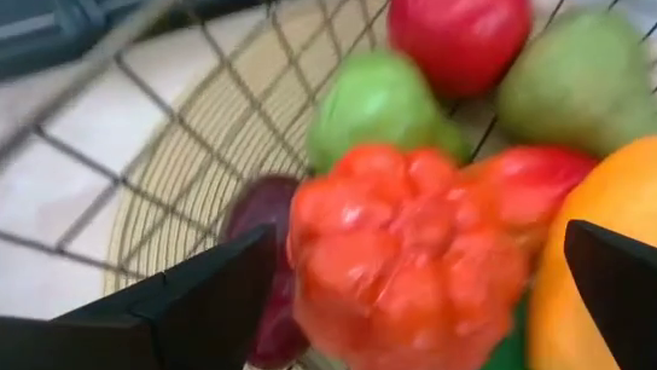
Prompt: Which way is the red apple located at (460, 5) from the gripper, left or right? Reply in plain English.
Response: The red apple located at (460, 5)? right.

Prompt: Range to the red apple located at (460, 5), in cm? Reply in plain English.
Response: Around 19.9 cm.

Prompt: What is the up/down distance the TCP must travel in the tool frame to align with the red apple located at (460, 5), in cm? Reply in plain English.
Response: Just 6.8 cm up.

